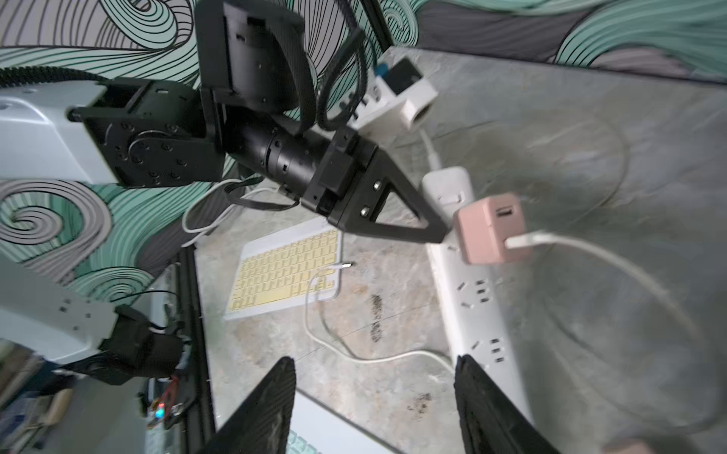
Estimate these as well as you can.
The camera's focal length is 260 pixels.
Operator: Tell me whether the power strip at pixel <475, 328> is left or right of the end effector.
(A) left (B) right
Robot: (B) right
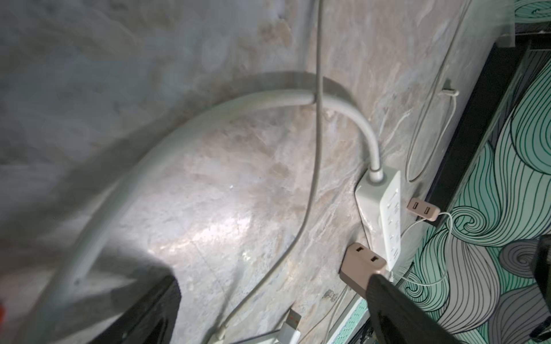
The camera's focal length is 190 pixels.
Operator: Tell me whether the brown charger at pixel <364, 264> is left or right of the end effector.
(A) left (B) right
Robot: (B) right
